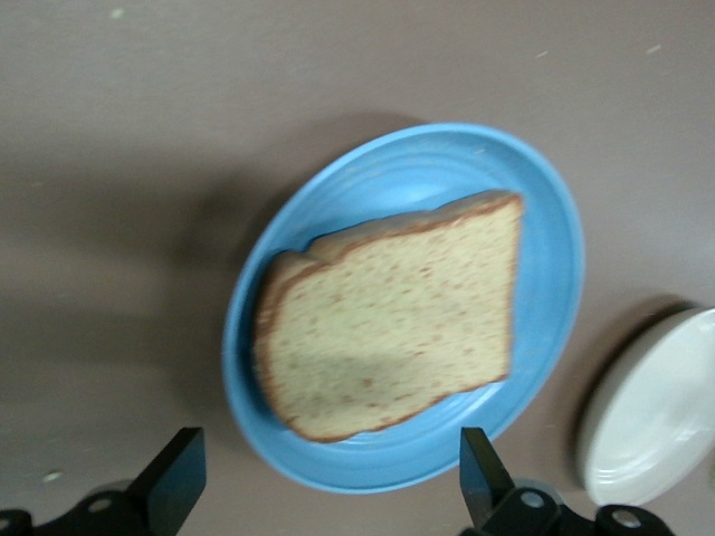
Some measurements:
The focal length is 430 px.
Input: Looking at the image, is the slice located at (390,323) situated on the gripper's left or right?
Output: right
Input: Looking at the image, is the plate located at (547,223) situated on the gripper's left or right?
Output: right
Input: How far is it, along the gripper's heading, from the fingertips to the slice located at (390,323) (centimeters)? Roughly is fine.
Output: 4 centimeters
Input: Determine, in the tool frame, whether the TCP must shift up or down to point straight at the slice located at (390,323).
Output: up
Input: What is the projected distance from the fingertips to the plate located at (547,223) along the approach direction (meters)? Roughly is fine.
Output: 0.08 meters
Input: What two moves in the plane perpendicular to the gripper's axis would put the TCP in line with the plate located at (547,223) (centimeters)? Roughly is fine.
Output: 11 centimeters right; 8 centimeters up
